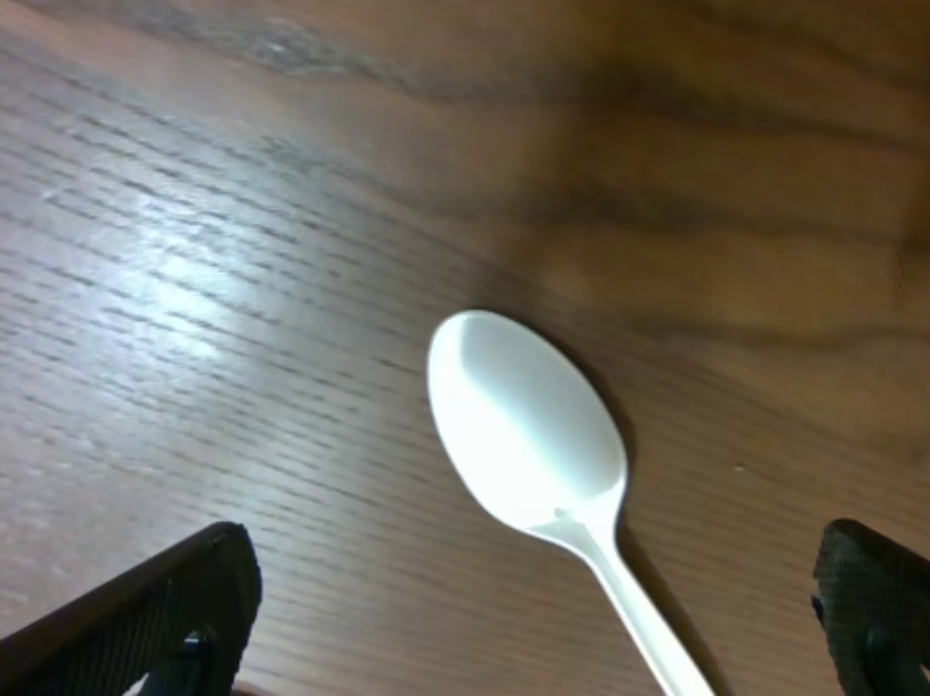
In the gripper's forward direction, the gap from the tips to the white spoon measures 52 millimeters.
